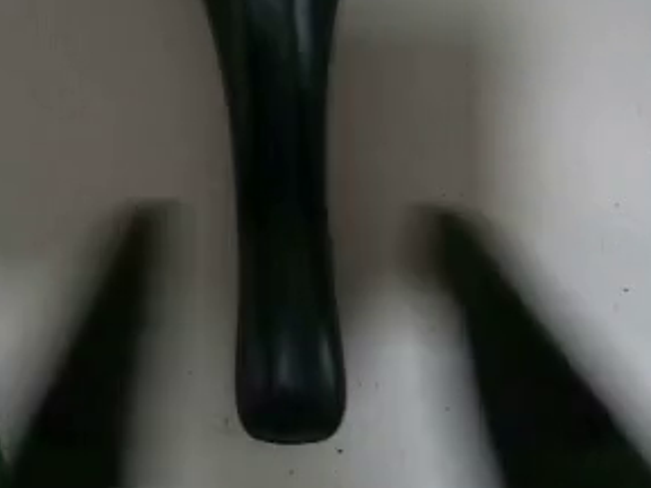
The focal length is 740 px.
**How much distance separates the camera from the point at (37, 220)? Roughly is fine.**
14 cm

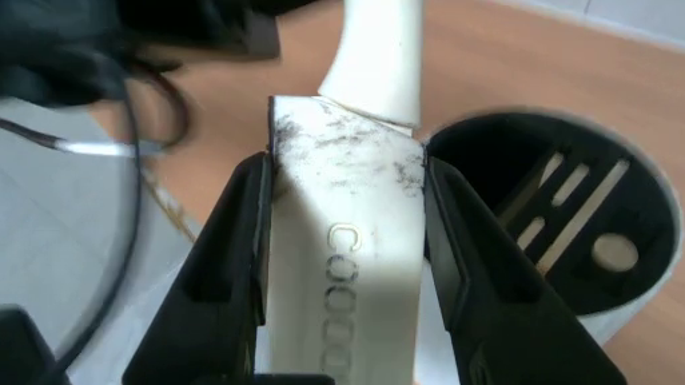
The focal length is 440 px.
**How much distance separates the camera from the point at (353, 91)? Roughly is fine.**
12 cm

